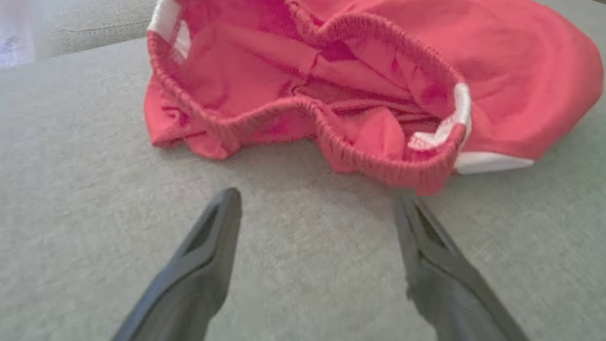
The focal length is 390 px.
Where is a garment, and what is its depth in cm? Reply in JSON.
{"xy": [429, 74], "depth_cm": 18.3}
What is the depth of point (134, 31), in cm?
48.2
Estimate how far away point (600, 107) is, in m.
0.252
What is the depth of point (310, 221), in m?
0.169
